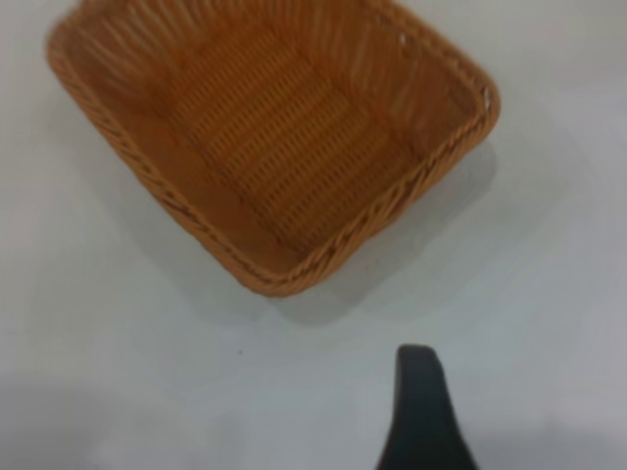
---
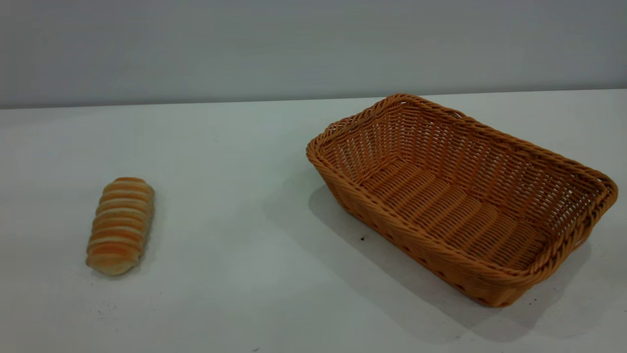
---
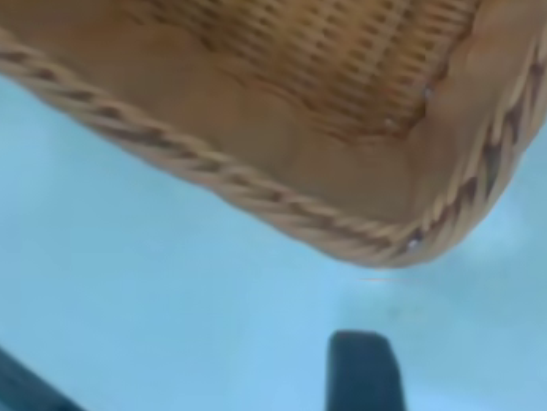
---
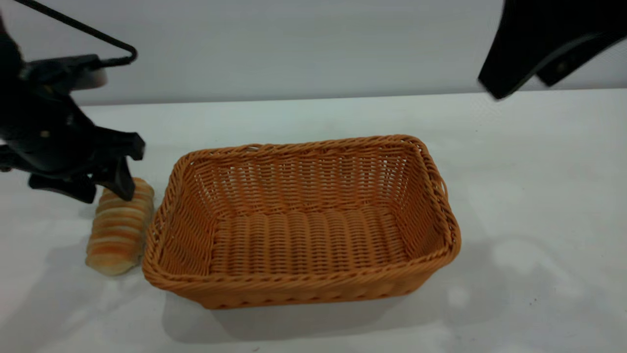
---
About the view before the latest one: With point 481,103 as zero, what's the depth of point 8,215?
110 mm farther.
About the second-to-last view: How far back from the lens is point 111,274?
407 mm from the camera.
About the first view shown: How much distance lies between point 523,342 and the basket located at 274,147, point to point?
About 236 mm, straight-line.
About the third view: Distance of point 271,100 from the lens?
Close to 368 mm.
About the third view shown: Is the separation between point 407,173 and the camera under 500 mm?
Yes.
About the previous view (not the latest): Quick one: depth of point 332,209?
Somewhere near 298 mm.
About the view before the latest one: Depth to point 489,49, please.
Estimated at 329 mm.
